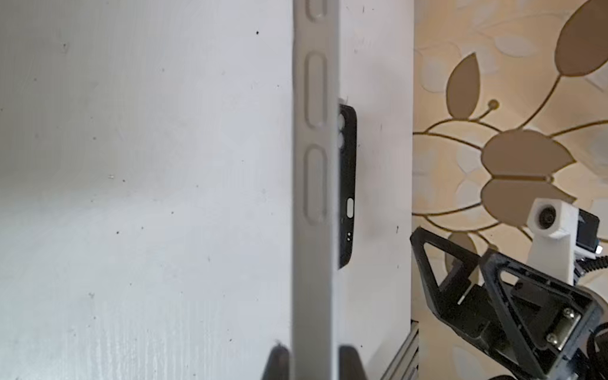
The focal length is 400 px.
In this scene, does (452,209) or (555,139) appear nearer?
(555,139)

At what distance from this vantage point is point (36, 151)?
0.151 m

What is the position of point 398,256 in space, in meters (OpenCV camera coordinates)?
(0.146, 0.092, 0.612)

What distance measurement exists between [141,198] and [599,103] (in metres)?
0.679

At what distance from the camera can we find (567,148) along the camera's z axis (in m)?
0.614

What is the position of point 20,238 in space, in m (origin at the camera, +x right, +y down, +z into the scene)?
(-0.103, 0.016, 0.150)

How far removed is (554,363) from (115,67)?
31.2 cm

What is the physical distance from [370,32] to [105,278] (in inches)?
15.52

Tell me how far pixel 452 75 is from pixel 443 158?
0.142 metres

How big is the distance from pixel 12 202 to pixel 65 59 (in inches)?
2.17

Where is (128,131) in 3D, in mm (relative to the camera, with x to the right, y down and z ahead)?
(-82, -26, 185)

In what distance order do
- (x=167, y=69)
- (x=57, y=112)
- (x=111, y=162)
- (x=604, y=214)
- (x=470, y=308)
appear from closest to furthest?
(x=57, y=112)
(x=111, y=162)
(x=167, y=69)
(x=470, y=308)
(x=604, y=214)

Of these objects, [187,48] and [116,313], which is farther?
[187,48]

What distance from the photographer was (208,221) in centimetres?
23.9

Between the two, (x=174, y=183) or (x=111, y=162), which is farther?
(x=174, y=183)

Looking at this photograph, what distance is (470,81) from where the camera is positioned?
677mm

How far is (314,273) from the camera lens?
0.065 m

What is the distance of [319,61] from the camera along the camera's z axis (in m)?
0.063

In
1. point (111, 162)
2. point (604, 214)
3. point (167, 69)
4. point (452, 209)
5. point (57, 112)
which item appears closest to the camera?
point (57, 112)

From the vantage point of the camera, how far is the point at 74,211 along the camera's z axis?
16.6 cm

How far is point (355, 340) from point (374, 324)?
6.5 centimetres

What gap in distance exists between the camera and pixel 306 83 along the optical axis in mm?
64

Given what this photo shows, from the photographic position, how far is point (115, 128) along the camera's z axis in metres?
0.179
